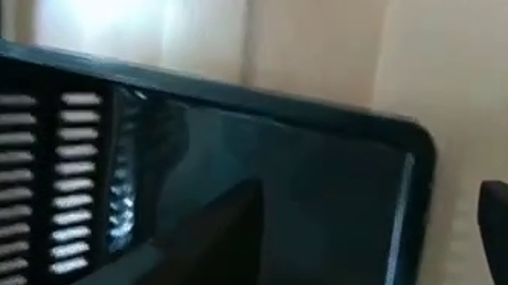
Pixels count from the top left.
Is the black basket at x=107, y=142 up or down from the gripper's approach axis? down
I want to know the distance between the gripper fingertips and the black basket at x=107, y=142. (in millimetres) 142 millimetres
